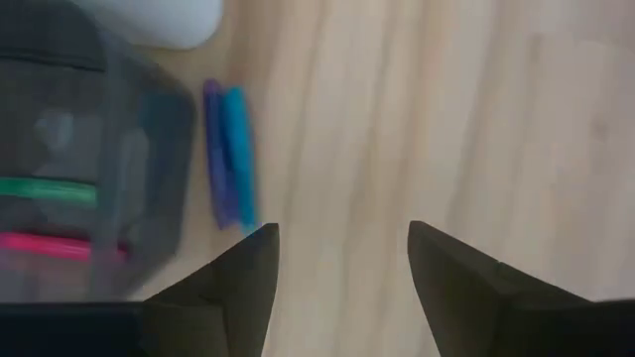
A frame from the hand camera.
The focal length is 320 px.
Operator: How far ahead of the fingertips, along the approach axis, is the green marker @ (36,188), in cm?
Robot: Approx. 9.1 cm.
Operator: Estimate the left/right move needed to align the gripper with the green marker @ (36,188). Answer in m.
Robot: Left: 0.187 m.
